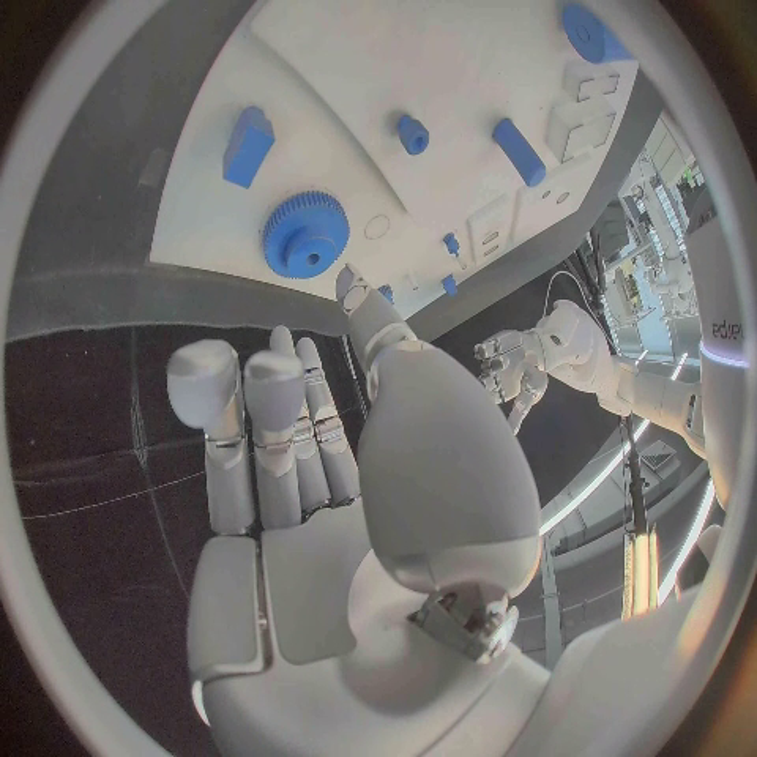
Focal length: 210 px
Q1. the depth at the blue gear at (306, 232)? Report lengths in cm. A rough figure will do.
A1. About 11 centimetres.

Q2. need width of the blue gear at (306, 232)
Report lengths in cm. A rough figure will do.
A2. About 6 centimetres.

